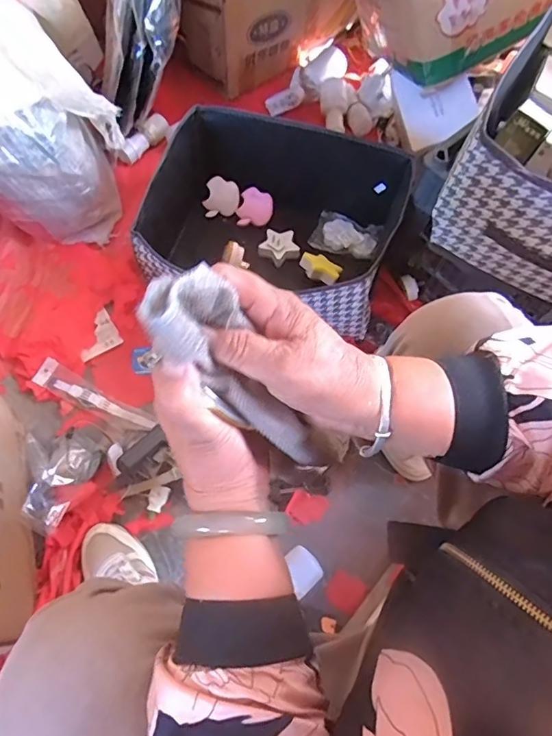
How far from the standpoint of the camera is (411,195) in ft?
2.60

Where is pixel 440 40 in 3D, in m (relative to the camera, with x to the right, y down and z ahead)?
(0.290, -0.575, 0.856)

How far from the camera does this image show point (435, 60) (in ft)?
2.83

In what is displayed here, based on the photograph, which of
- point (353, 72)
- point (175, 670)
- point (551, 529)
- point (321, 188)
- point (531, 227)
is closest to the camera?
point (551, 529)

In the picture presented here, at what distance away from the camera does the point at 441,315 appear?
15.79 inches

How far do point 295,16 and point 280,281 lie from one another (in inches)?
24.95

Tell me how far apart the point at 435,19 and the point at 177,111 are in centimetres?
61.1

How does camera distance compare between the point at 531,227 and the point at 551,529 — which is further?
the point at 531,227

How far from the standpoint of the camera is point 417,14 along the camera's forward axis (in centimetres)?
81.8

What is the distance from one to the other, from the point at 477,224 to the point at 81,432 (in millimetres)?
681

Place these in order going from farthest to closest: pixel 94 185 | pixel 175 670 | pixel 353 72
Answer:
pixel 353 72 > pixel 94 185 > pixel 175 670

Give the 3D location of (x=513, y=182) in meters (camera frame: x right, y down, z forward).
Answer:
(0.251, -0.196, 0.515)

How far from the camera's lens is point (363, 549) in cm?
77.0

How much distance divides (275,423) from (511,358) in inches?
6.03

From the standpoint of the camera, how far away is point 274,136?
2.951 ft

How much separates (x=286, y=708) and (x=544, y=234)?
20.66 inches

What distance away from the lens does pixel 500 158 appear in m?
0.51

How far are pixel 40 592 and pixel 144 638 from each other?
47.0 centimetres

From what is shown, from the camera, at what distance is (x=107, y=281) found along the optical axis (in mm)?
932

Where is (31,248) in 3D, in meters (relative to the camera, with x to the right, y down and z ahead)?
(-0.482, -0.235, 0.958)

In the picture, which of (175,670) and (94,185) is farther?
(94,185)

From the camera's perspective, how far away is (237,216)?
3.250 feet

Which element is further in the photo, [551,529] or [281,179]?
[281,179]
